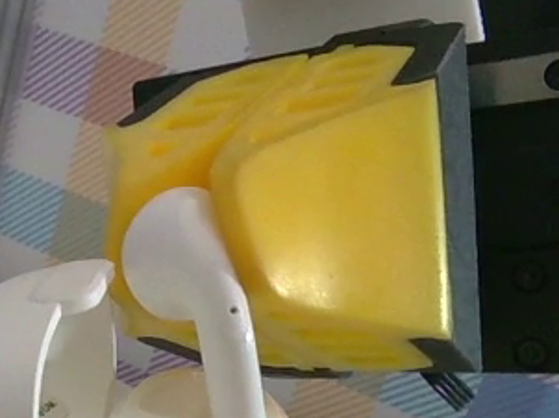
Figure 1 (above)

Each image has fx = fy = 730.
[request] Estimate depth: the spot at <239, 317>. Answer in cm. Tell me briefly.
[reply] It's about 7.9 centimetres away.
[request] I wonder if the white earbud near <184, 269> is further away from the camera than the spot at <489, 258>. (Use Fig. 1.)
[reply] nope
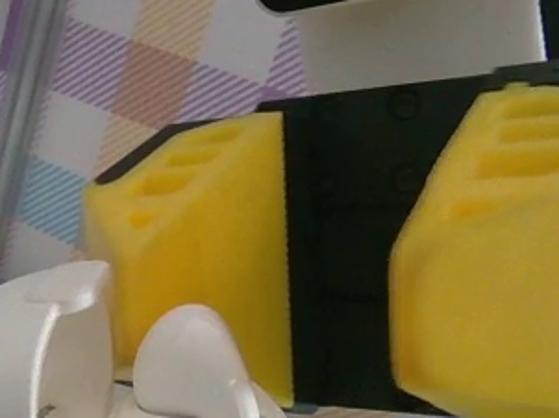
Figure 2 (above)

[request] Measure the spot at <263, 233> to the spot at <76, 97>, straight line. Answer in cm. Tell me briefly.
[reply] Somewhere around 81.6 centimetres.
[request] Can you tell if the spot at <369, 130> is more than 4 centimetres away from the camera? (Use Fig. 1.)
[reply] yep
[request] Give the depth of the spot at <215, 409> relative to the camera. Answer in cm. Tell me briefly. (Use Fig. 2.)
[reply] I'd say 7.6 centimetres.
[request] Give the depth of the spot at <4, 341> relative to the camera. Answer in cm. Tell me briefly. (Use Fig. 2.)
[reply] About 6.5 centimetres.
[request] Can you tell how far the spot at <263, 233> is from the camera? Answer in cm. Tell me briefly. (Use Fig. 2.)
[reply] Approximately 12.9 centimetres.
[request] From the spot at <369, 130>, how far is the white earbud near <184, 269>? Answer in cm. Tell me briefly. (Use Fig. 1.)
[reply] ~2.8 centimetres
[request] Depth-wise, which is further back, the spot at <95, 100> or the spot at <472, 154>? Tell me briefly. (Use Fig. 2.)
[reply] The spot at <95, 100> lies farther out.
